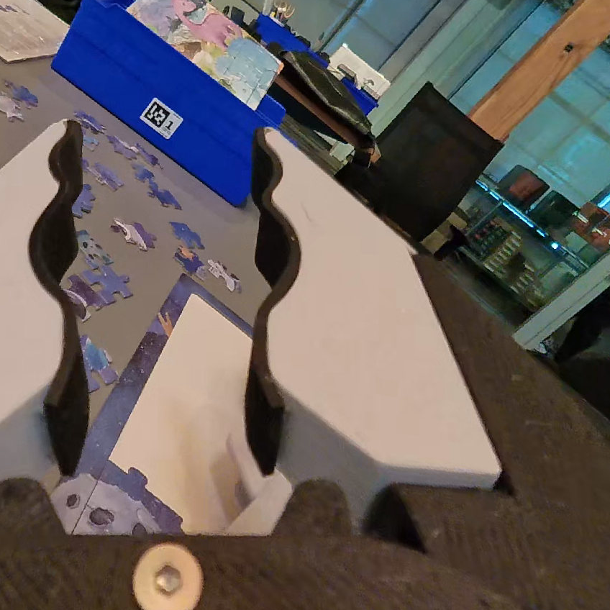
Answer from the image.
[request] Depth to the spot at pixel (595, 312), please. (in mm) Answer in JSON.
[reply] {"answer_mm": 4572}
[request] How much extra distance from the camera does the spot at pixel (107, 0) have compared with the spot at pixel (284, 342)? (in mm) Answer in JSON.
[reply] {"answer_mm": 518}
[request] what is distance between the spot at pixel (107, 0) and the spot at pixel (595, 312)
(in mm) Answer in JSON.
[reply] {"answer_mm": 4499}
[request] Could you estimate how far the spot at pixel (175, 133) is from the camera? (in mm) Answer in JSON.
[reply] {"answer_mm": 603}
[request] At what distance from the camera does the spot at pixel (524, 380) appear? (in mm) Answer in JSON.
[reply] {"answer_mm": 84}
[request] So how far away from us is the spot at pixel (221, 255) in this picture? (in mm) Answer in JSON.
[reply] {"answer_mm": 527}
